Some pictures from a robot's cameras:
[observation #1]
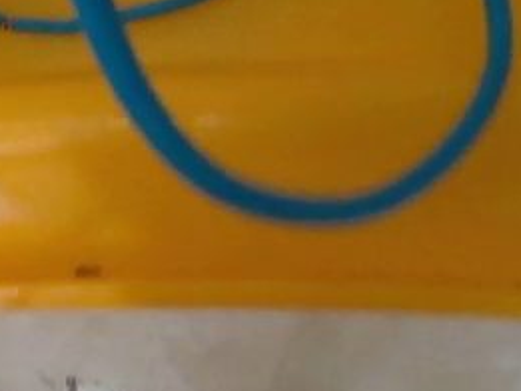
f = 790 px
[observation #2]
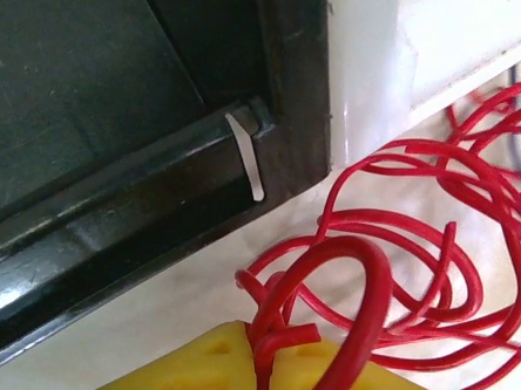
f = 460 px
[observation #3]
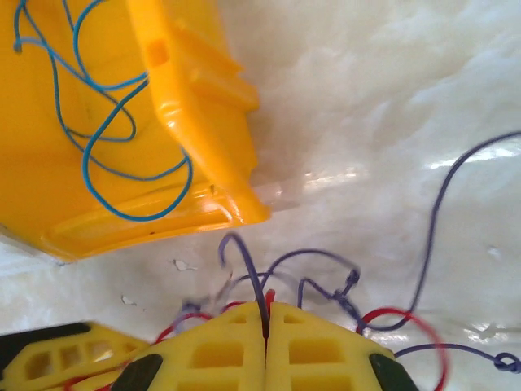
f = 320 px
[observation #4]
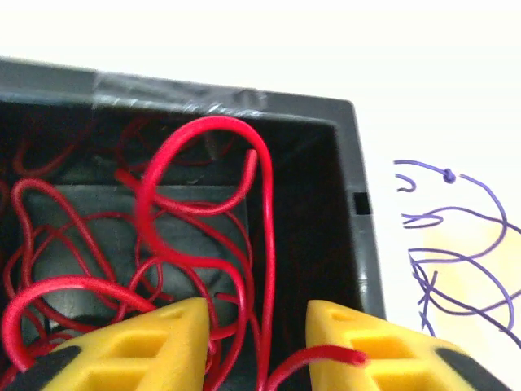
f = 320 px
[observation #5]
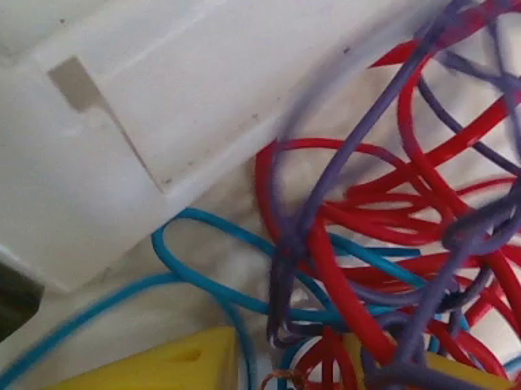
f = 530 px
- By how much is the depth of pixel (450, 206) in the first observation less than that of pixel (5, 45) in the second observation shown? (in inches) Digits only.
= 1.6
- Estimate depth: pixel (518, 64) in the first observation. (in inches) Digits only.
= 3.8
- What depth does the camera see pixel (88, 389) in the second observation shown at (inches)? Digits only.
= 4.4
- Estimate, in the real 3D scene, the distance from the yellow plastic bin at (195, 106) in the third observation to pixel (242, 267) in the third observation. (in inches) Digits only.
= 4.1
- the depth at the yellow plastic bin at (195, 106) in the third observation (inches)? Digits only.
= 3.6
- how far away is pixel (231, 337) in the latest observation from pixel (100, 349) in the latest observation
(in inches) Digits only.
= 0.9
